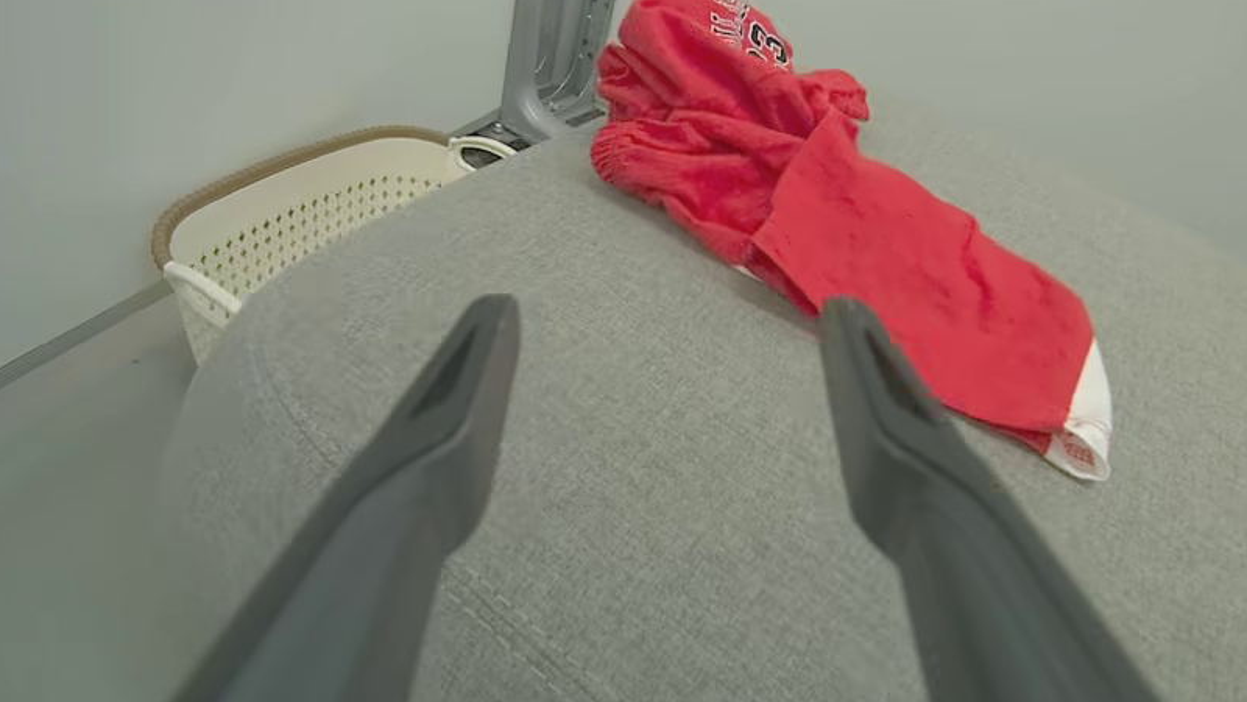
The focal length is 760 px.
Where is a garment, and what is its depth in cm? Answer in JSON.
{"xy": [875, 244], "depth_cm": 29.9}
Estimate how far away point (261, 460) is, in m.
0.240
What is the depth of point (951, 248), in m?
0.307
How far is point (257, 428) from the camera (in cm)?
24.3
